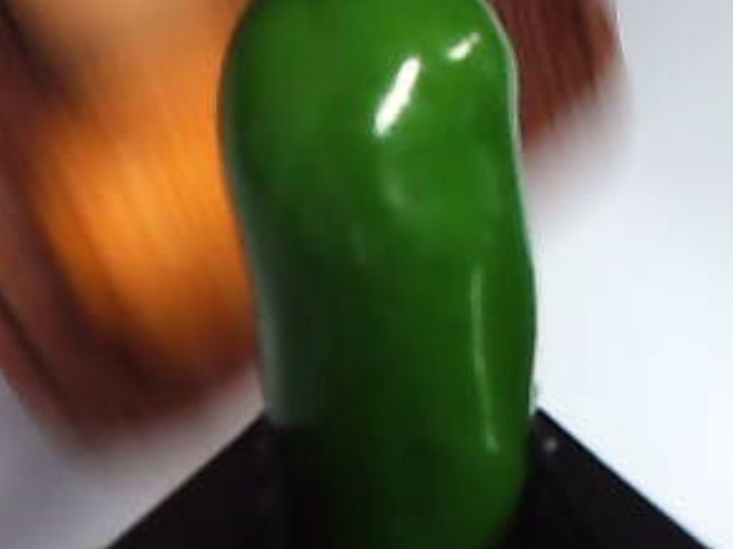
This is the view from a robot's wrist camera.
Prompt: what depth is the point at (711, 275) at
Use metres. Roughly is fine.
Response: 0.43

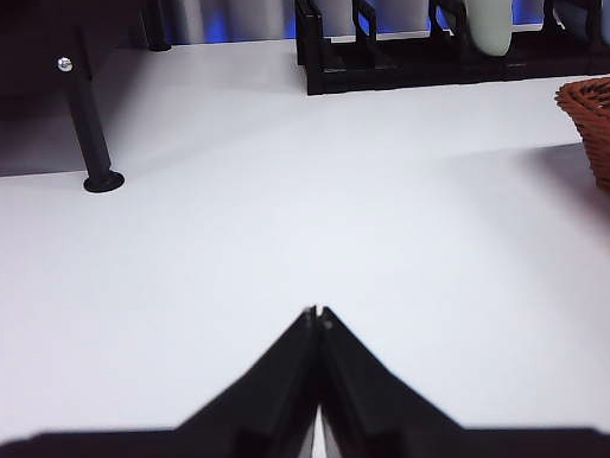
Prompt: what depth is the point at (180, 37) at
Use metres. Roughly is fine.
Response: 0.73

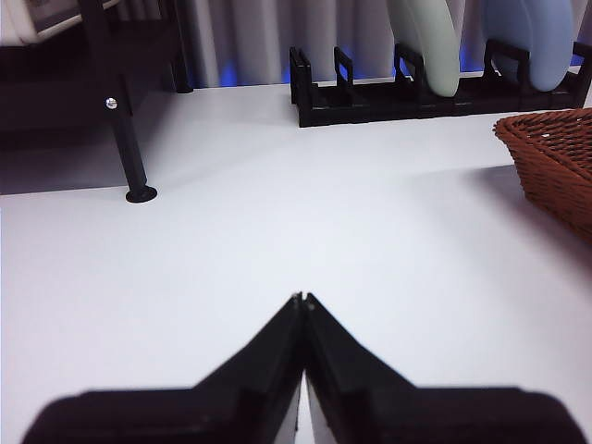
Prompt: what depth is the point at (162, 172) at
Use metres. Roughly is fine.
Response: 0.45

